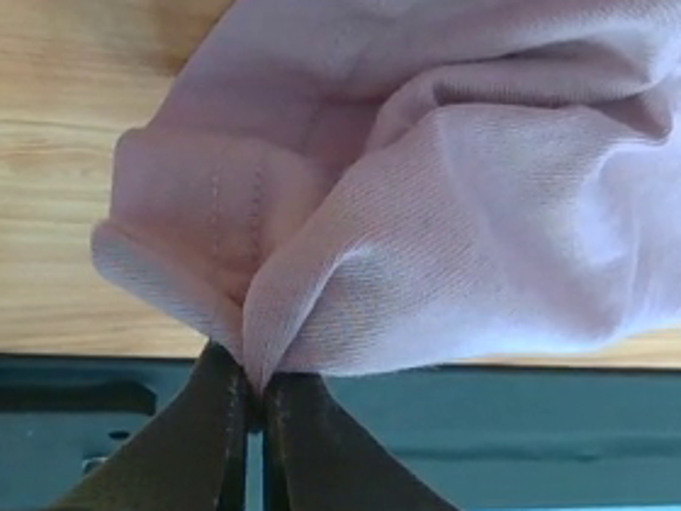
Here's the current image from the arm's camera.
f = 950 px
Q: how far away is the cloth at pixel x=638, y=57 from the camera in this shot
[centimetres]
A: 15
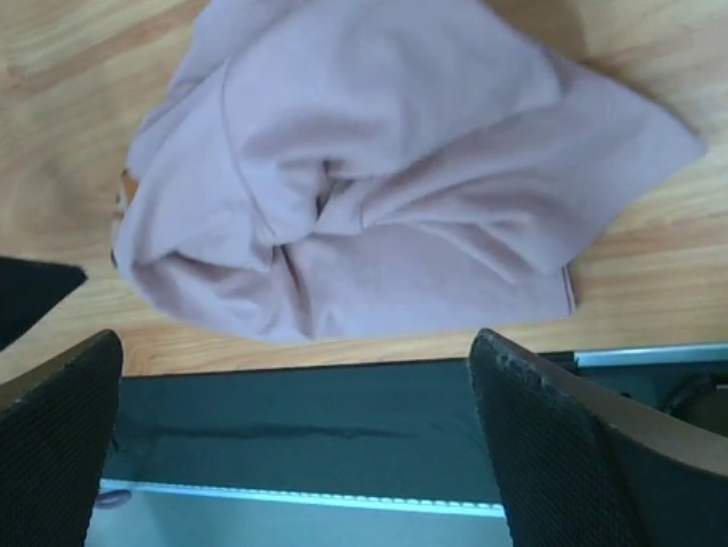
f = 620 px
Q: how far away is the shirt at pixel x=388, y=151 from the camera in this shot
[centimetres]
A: 34
